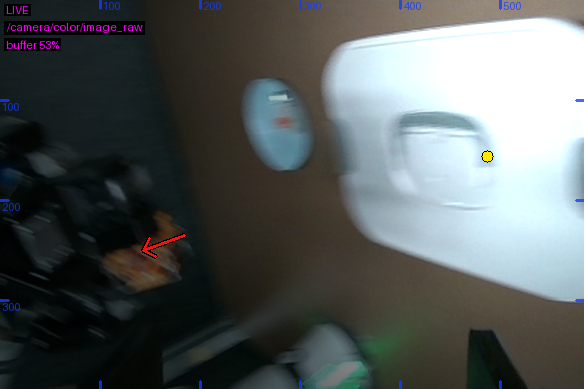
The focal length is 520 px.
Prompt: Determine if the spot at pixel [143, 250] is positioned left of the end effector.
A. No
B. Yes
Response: B

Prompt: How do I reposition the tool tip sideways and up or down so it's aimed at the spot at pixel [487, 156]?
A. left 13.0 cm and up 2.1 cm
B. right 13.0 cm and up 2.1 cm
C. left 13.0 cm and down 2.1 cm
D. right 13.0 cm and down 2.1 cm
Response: B

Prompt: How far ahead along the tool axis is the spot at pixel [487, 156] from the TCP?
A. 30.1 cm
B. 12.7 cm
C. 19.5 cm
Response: A

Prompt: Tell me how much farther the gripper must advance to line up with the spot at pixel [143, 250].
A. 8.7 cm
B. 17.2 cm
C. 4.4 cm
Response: B

